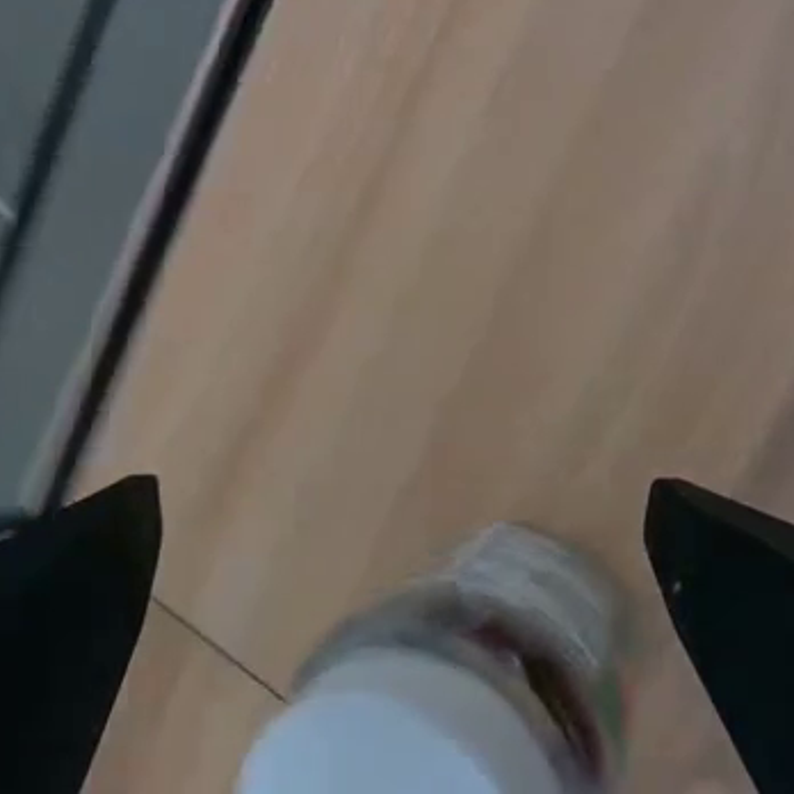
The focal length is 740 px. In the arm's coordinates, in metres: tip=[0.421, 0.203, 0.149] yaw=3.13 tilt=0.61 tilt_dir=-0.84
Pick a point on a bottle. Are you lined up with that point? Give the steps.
Bottle: pixel (402, 692)
Going straight down, the gripper lands at: (553, 489)
Error right in the image: about -0.007 m
Error up in the image: about -0.028 m
Image right, in the arm's axes = (cos(yaw), sin(yaw)) = (cos(3.13), sin(3.13)) = (-1.000, 0.012)
Image up, in the arm's axes = (-sin(yaw), cos(yaw)) = (-0.012, -1.000)
Move = error right * image right + error up * image up = -0.007 * (-1.000, 0.012) + (-0.028) * (-0.012, -1.000) = (0.007, 0.028) m
Target = tip + move = (0.421, 0.203) + (0.007, 0.028) = (0.428, 0.231) m
Distance to move = sqrt(0.007^2 + 0.028^2) = 0.029 m
Lined up (within 0.02 m)? 0.029 >= 0.02, so no
